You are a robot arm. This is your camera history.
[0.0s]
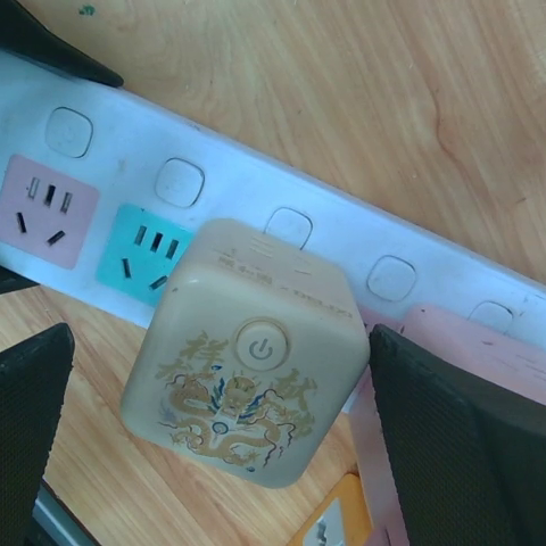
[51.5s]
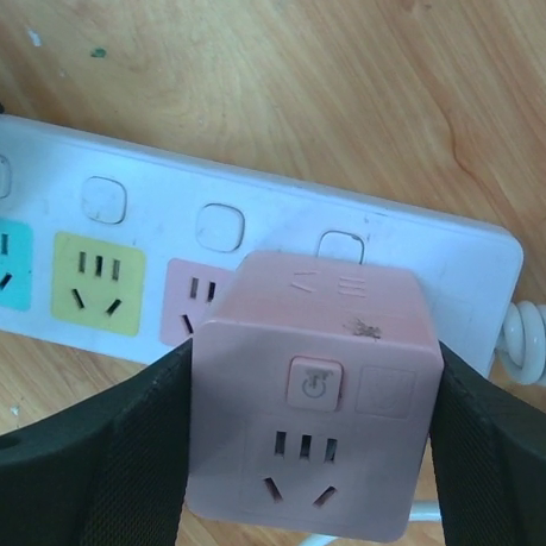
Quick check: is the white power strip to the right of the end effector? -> no
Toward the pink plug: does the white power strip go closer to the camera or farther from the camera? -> closer
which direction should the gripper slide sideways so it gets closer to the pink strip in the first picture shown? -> right
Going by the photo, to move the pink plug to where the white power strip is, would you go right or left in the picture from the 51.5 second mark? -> left
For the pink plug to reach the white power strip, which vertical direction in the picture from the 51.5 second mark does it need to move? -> up
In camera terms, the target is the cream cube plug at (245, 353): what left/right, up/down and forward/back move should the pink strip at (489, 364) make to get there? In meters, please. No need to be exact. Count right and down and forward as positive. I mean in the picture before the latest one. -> (-0.07, -0.01, -0.02)
